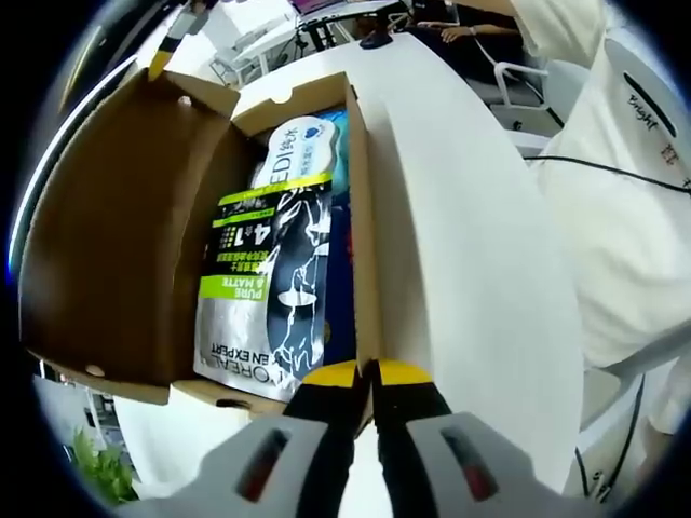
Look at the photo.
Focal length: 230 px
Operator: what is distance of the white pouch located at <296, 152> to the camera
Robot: 0.179 metres.
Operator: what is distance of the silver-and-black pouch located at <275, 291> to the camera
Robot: 0.139 metres.
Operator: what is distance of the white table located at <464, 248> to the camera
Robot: 0.183 metres.
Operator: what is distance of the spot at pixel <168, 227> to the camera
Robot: 0.143 metres.
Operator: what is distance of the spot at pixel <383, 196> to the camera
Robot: 0.221 metres.
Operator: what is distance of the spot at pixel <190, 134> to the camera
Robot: 0.156 metres.
